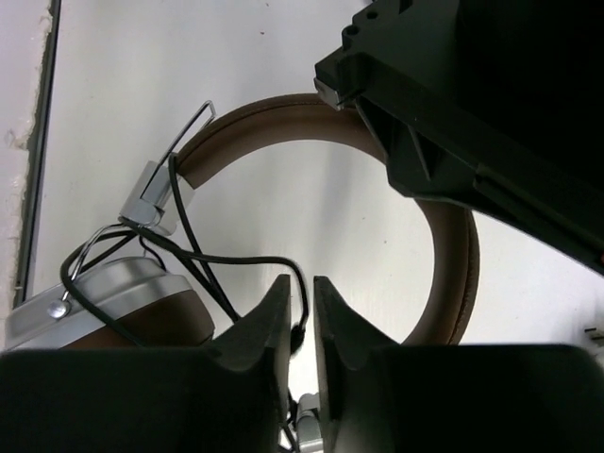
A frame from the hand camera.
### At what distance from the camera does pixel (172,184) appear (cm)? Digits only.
14.3

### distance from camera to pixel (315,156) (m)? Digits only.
0.311

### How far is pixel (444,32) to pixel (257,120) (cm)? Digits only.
8.3

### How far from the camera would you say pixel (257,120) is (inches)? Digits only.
5.8

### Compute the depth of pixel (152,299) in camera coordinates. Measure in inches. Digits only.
5.1

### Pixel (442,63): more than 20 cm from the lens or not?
no

